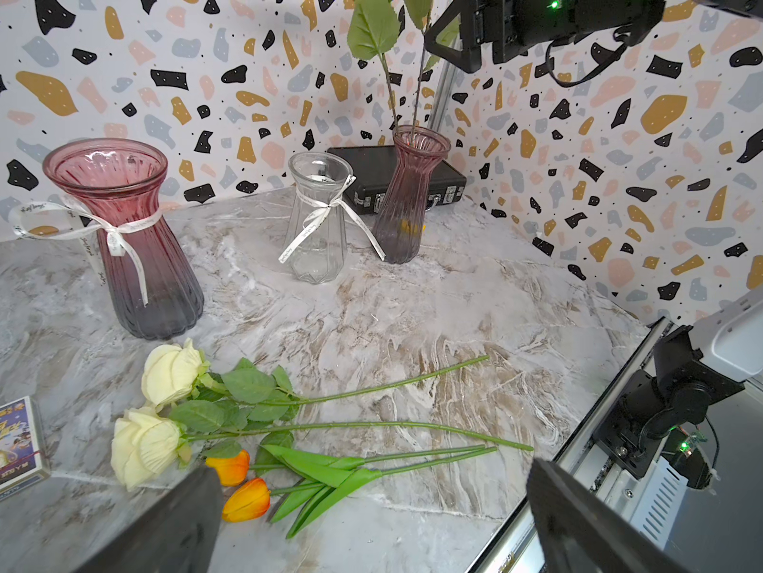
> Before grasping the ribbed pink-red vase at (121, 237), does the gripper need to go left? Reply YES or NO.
YES
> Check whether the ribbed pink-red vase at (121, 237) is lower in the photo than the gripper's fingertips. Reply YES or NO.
NO.
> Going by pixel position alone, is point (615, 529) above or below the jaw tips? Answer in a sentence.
In the photo, point (615, 529) is below the jaw tips.
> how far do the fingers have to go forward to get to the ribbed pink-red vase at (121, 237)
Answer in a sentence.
The approach depth from the fingertips to the ribbed pink-red vase at (121, 237) is about 0.257 metres.
